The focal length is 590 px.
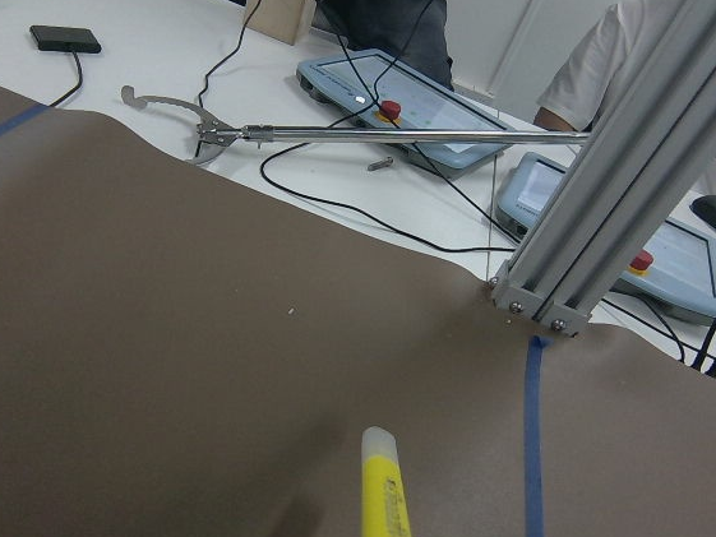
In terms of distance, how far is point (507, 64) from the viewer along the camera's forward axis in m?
2.22

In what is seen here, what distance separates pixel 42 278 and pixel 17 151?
125mm

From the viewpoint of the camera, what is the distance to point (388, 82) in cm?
91.9

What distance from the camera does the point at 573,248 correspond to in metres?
0.39

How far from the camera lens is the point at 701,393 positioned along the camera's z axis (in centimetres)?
43.9

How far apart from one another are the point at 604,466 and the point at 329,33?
38.98 inches

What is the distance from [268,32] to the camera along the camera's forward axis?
986 millimetres

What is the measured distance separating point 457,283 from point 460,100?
59.3cm

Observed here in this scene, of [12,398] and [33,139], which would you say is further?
[33,139]

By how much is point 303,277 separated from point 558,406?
184 millimetres

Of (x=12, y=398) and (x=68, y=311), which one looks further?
(x=68, y=311)

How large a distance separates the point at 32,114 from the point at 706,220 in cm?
99.2

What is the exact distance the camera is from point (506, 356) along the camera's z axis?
397mm

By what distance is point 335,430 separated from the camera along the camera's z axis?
0.31 meters

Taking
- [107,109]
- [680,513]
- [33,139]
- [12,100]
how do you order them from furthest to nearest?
[107,109]
[12,100]
[33,139]
[680,513]

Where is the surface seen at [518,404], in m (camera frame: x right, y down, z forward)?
(0.100, 0.085, 0.369)

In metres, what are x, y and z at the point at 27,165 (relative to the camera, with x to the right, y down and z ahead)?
(-0.219, -0.069, 0.389)

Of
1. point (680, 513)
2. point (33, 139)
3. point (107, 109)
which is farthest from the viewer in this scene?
point (107, 109)

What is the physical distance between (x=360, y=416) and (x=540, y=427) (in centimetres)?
11.6

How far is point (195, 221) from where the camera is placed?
40.3 centimetres

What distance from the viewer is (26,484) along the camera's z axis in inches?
9.49

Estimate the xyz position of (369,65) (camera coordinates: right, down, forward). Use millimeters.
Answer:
(18, -325, 949)

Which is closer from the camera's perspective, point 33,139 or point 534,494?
point 534,494
